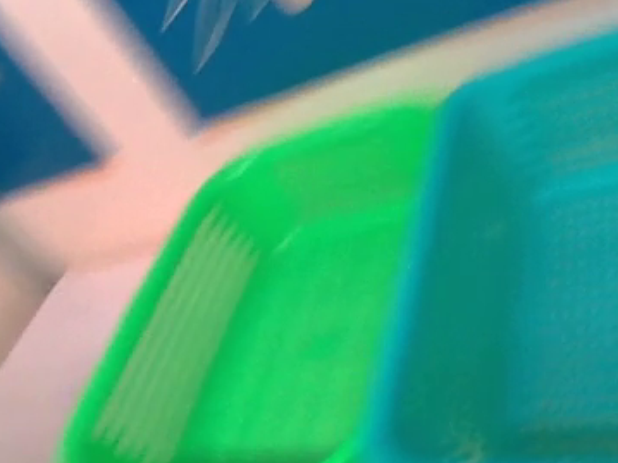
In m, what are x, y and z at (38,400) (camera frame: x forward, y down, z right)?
(0.732, 0.187, -0.300)

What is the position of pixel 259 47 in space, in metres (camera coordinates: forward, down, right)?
(0.620, -0.162, -0.044)

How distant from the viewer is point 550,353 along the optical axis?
0.428 metres

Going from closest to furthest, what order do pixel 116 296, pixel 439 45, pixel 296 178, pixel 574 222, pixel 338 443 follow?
pixel 338 443, pixel 574 222, pixel 439 45, pixel 296 178, pixel 116 296

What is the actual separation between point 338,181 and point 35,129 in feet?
1.211

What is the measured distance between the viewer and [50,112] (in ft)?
2.475

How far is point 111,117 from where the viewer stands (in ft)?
2.410

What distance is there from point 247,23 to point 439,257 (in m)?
0.299

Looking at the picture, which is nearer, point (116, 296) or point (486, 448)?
point (486, 448)

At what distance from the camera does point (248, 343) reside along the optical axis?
596mm

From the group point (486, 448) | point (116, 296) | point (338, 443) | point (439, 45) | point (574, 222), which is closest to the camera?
point (486, 448)

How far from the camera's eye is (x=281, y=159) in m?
0.656

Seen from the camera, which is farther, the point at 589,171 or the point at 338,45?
the point at 338,45

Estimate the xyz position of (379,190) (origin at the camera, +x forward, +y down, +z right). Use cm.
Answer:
(63.5, -3.7, 6.5)

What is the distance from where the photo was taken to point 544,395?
1.338 ft

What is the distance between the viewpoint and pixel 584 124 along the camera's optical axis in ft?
1.707

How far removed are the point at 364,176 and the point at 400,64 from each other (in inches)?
4.07

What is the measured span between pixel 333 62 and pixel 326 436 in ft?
1.061

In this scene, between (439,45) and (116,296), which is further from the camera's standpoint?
(116,296)

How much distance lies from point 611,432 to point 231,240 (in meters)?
0.398

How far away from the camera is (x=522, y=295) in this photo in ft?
1.555

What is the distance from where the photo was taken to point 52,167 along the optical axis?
820 mm

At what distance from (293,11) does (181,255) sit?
0.758 ft
